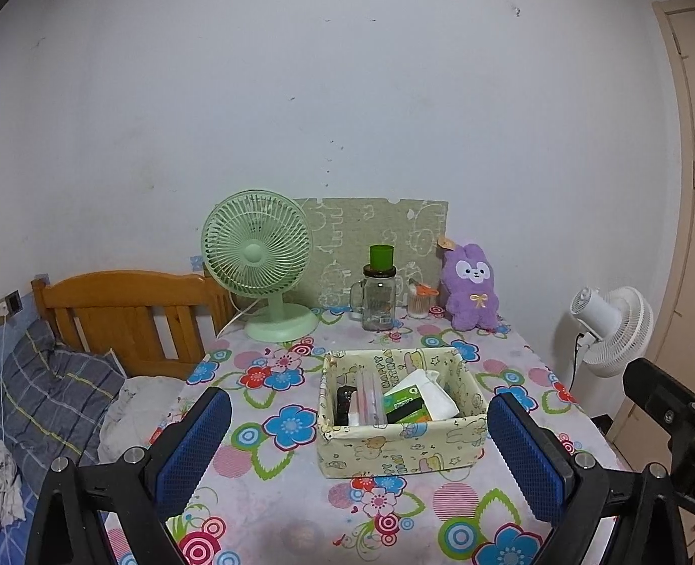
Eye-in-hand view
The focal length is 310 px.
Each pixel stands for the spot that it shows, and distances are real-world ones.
distance the point at (304, 43) to the point at (235, 249): 55.4 cm
the point at (217, 217) z-depth: 52.8 cm
the point at (389, 549) depth (from camera): 23.2 cm
